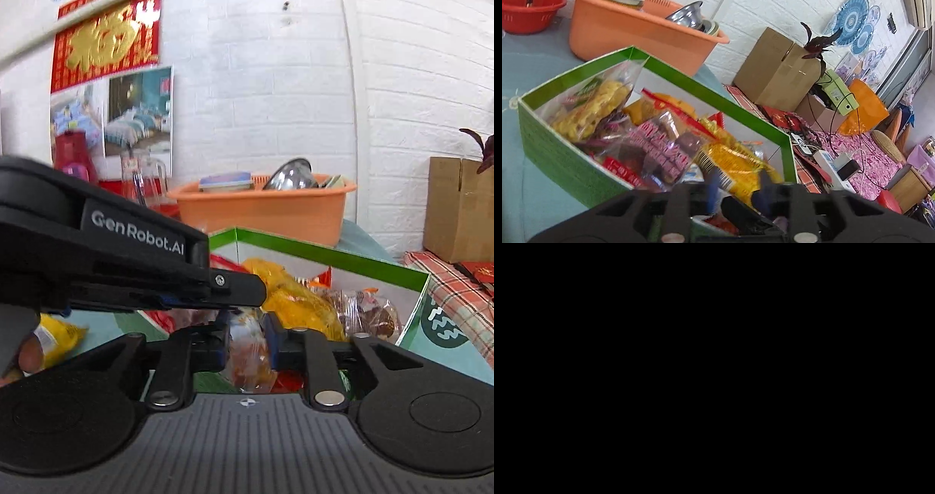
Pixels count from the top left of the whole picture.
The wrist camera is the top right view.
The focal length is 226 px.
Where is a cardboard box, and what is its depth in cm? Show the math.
Pixel: (776, 71)
Opposite edges: (758, 104), (798, 44)
Size in pixels = √((798 − 758)² + (104 − 44)²) = 72 px
Physical size ≈ 24.4 cm
Distance from the camera = focal length × physical size ÷ size in pixels = 226 × 24.4 ÷ 72 = 76.6 cm
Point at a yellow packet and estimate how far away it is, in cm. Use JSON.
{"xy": [734, 164], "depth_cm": 20.2}
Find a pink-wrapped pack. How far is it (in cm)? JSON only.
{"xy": [661, 146], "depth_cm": 15.5}
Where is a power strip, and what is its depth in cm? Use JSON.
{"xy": [828, 161], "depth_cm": 67.0}
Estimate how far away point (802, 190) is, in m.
0.091
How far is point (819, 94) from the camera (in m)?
0.947
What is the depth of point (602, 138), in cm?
14.7
